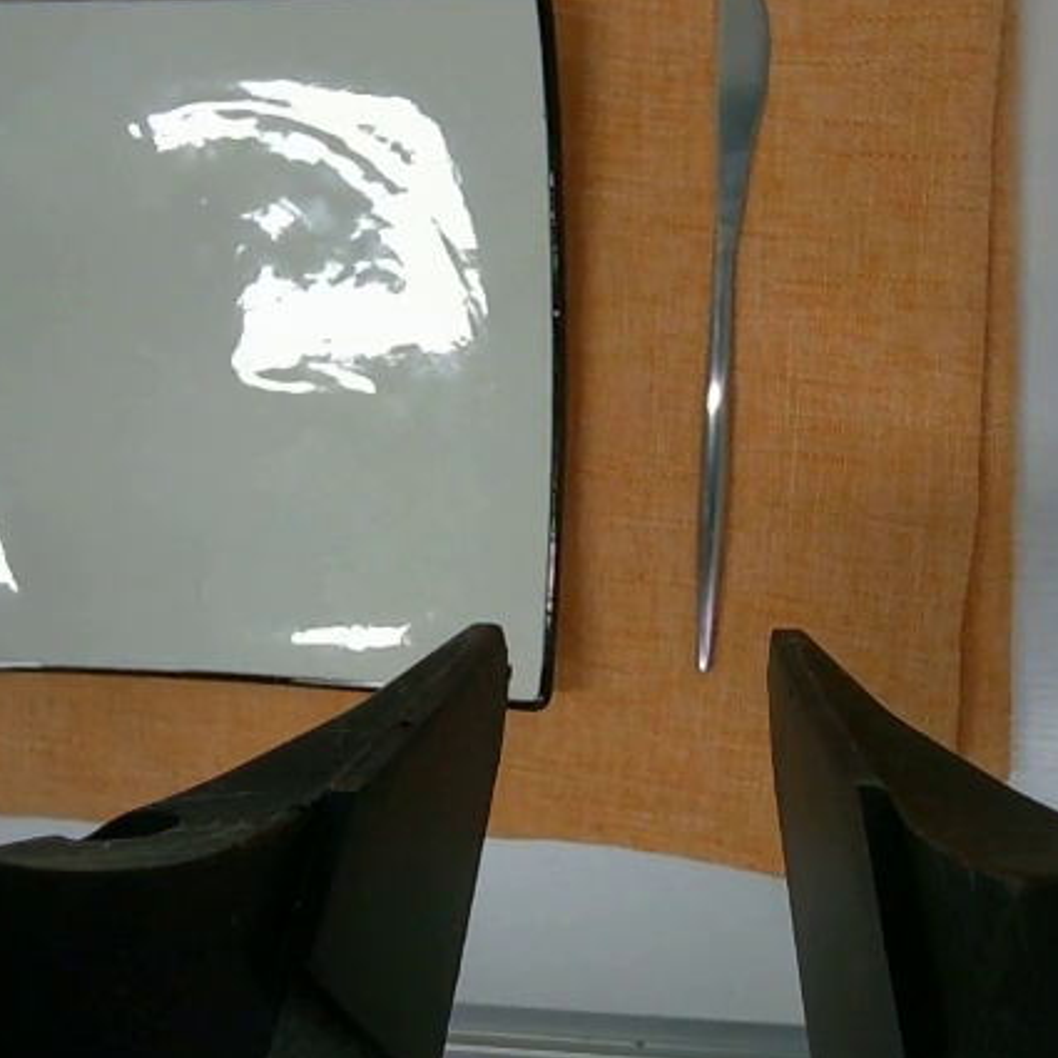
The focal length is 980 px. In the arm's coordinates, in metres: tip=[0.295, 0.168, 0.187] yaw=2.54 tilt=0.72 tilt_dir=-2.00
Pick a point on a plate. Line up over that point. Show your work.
Plate: at (237, 235)
Going straight down, the gripper lands at: (733, 502)
Offset right in the picture ≈ -0.152 m
Offset up in the picture ≈ 0.082 m
Picture right, in the arm's axes = (cos(yaw), sin(yaw)) = (cos(2.54), sin(2.54)) = (-0.824, 0.566)
Picture up, in the arm's axes = (-sin(yaw), cos(yaw)) = (-0.566, -0.824)
Move = offset right × picture right + offset up × picture up = -0.152 × (-0.824, 0.566) + 0.082 × (-0.566, -0.824) = (0.079, -0.154) m
New position = tip + move = (0.295, 0.168) + (0.079, -0.154) = (0.374, 0.014) m
Length of the move = √(0.079² + (-0.154)²) = 0.173 m
Lined up before moving (within 0.02 m)? 0.173 ≥ 0.02, so no
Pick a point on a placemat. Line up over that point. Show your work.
Placemat: at (867, 533)
Going straight down, the gripper lands at: (733, 502)
Offset right in the picture ≈ 0.042 m
Offset up in the picture ≈ -0.009 m
Picture right, in the arm's axes = (cos(yaw), sin(yaw)) = (cos(2.54), sin(2.54)) = (-0.824, 0.566)
Picture up, in the arm's axes = (-sin(yaw), cos(yaw)) = (-0.566, -0.824)
Move = offset right × picture right + offset up × picture up = 0.042 × (-0.824, 0.566) + (-0.009) × (-0.566, -0.824) = (-0.030, 0.031) m
New position = tip + move = (0.295, 0.168) + (-0.030, 0.031) = (0.265, 0.199) m
Length of the move = √((-0.030)² + 0.031²) = 0.043 m
Lined up before moving (within 0.02 m)? 0.043 ≥ 0.02, so no
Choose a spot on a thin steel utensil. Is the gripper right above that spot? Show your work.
Thin steel utensil: at (740, 11)
Going straight down, the gripper lands at: (733, 502)
Offset right in the picture ≈ 0.001 m
Offset up in the picture ≈ 0.144 m
Picture right, in the arm's axes = (cos(yaw), sin(yaw)) = (cos(2.54), sin(2.54)) = (-0.824, 0.566)
Picture up, in the arm's axes = (-sin(yaw), cos(yaw)) = (-0.566, -0.824)
Move = offset right × picture right + offset up × picture up = 0.001 × (-0.824, 0.566) + 0.144 × (-0.566, -0.824) = (-0.082, -0.118) m
New position = tip + move = (0.295, 0.168) + (-0.082, -0.118) = (0.213, 0.050) m
Length of the move = √((-0.082)² + (-0.118)²) = 0.144 m
Lined up (within 0.02 m)? 0.144 ≥ 0.02, so no
